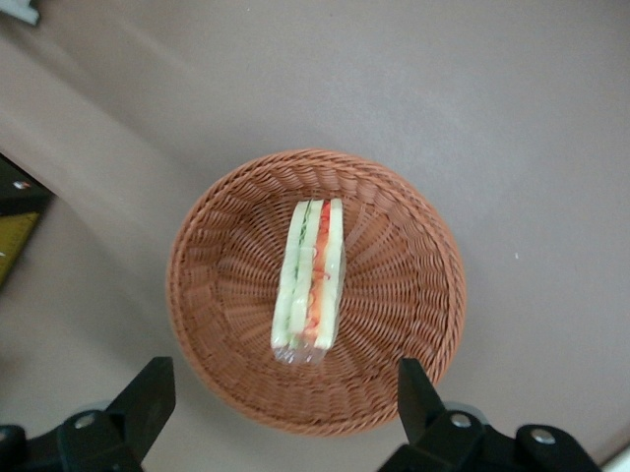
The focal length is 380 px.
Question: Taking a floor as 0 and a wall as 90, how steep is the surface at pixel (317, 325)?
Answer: 38 deg

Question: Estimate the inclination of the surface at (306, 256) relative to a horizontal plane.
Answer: 47 deg

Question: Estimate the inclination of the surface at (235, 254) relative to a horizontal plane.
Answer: 6 deg

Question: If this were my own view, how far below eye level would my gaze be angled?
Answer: 77 deg

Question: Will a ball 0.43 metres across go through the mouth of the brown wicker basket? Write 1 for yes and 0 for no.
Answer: 0

